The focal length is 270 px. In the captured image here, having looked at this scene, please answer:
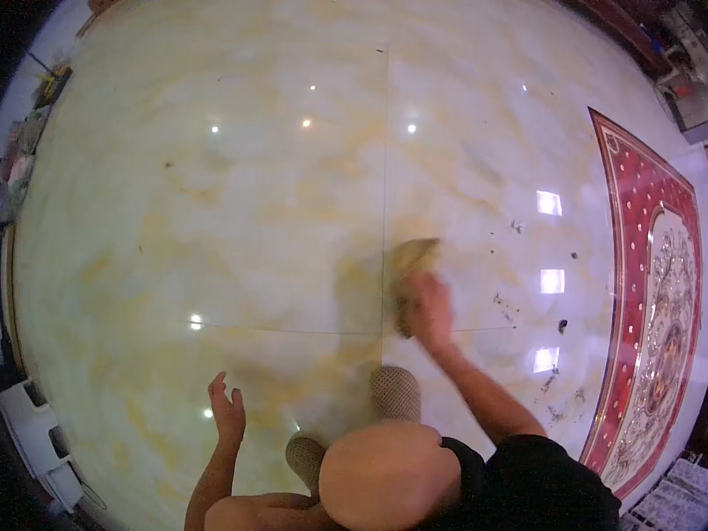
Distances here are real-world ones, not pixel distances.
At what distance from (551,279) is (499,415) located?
452 millimetres

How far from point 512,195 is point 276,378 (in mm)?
726

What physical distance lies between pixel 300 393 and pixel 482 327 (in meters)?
0.442

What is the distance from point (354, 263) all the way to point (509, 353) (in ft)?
1.469

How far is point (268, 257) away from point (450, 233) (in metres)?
0.415

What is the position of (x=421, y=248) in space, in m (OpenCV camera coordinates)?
(0.126, -0.031, 0.496)

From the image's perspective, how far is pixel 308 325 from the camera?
0.568 m

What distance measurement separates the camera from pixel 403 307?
0.459 meters

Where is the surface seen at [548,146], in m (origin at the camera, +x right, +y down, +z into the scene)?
(0.575, -0.365, 0.603)

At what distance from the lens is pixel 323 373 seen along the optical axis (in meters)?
0.551

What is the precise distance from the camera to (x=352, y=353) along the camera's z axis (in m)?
0.553

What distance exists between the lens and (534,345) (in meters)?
0.574

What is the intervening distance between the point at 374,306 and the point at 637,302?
1.025m

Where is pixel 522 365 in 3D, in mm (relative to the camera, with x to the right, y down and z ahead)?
(431, 266, 572)

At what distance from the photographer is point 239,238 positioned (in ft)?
1.893

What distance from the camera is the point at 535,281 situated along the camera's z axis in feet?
1.914

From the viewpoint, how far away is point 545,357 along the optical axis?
0.568 metres

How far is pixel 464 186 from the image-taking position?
0.598 metres
